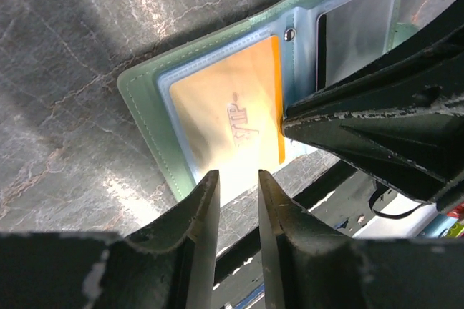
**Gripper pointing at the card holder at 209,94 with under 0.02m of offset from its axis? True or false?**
false

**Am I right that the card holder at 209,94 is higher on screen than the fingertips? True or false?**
true

